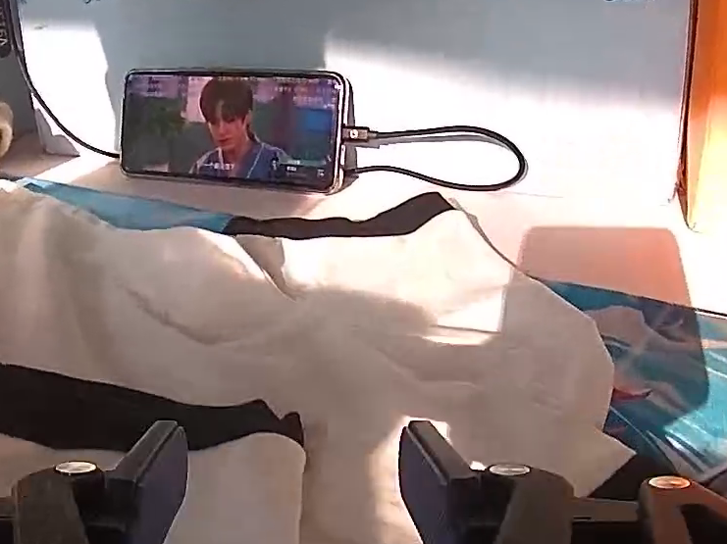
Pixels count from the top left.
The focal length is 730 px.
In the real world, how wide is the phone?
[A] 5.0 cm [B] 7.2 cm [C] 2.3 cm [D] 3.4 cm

B

